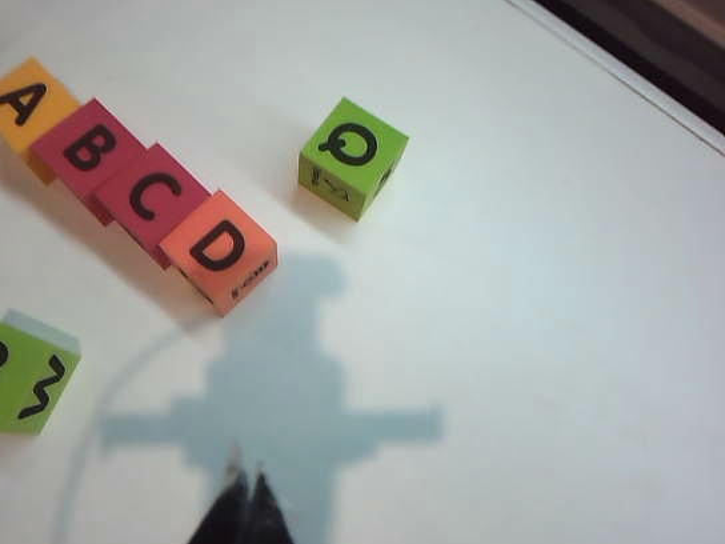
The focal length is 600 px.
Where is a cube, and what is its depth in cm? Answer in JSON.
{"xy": [349, 158], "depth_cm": 38.1}
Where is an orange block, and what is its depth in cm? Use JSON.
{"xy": [223, 251], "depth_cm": 35.9}
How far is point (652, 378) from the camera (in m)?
0.397
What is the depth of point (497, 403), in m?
0.389
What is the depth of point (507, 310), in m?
0.407
